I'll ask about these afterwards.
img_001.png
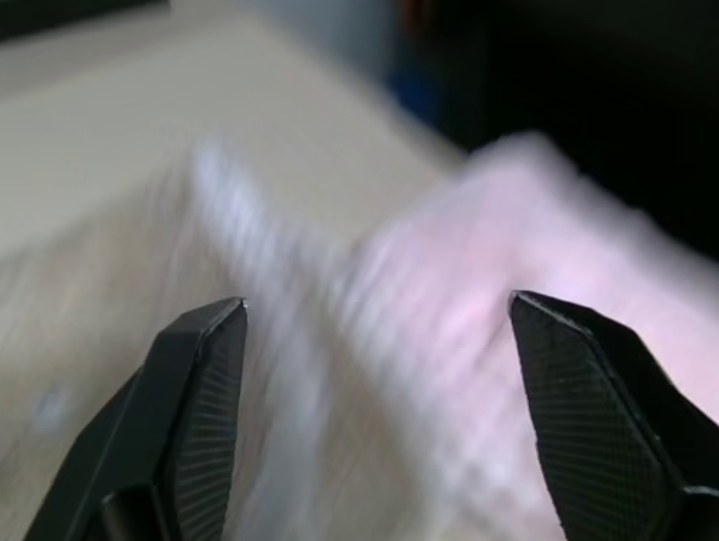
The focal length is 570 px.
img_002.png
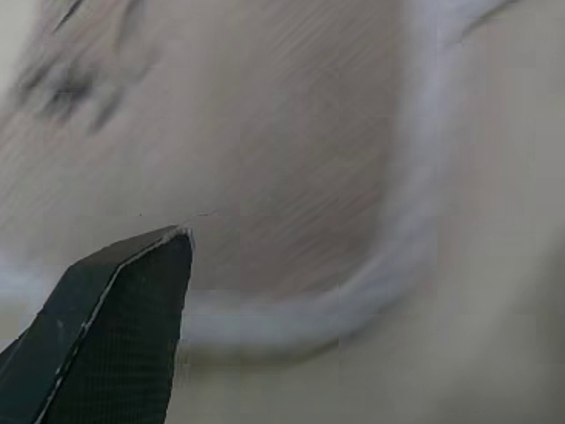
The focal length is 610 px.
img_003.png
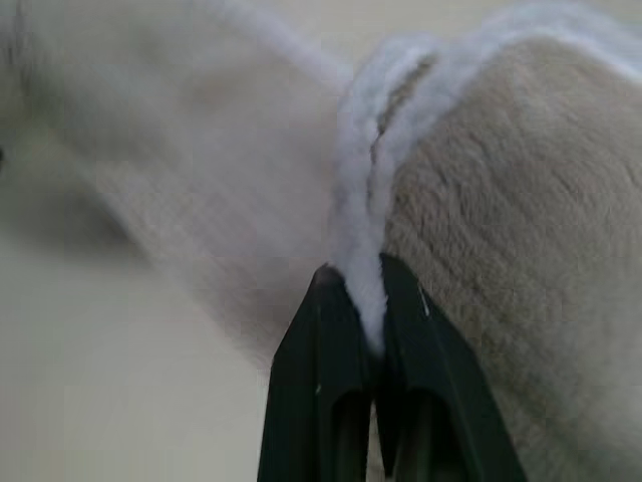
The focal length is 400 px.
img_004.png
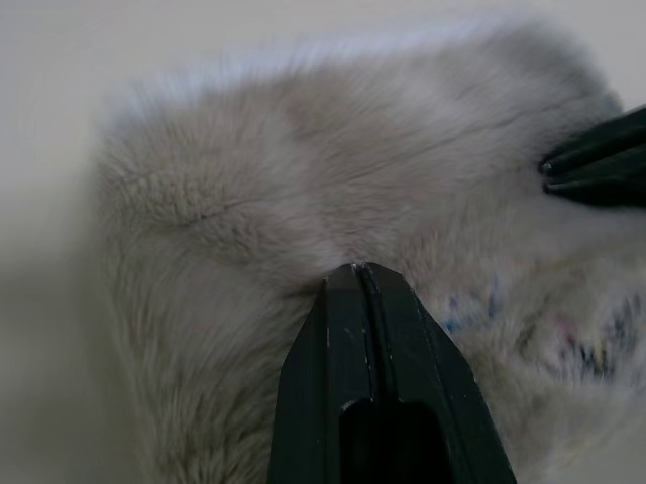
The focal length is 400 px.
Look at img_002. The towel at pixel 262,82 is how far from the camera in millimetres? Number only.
147

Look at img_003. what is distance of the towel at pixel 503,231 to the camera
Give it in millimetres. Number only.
91

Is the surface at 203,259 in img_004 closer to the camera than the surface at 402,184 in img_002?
Yes

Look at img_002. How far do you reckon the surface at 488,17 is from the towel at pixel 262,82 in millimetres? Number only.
54

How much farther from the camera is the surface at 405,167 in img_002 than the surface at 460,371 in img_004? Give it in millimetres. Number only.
56

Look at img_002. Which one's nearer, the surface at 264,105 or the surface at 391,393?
surface at 391,393

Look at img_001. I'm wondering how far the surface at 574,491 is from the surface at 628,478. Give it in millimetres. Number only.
15

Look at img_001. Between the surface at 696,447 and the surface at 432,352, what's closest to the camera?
surface at 696,447

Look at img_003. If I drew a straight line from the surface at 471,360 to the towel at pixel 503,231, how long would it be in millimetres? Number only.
39

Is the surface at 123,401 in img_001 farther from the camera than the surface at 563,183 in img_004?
No

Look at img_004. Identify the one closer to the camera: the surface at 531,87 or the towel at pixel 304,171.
towel at pixel 304,171

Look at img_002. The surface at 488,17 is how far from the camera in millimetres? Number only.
125

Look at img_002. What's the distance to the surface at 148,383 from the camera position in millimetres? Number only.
83

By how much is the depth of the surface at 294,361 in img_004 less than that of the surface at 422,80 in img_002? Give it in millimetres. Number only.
61

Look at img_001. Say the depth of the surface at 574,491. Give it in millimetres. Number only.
81

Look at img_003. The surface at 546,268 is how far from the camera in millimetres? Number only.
90

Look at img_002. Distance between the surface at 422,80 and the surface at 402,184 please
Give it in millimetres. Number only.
24

